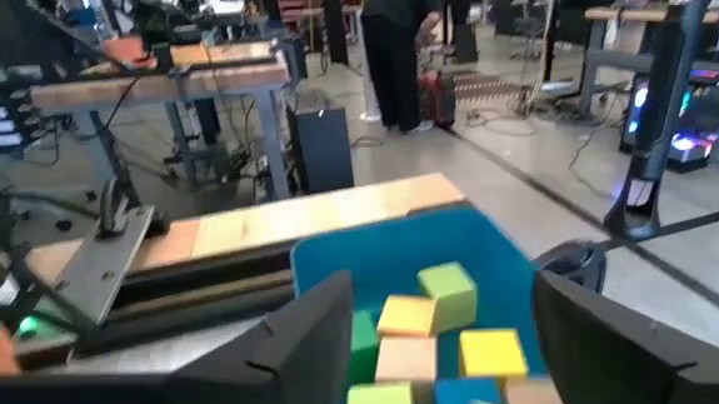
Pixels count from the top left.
Along the viewing direction, how far away is the blue tray at (377, 252)? Reply in plain English.

The blue tray at (377, 252) lies at roughly 268 millimetres from the camera.

How far apart sideways are the gripper tips and the blue tray at (377, 252), and in what direction? Reply in plain English.

Taken left-right from the claw, the blue tray at (377, 252) is located 25 millimetres left.

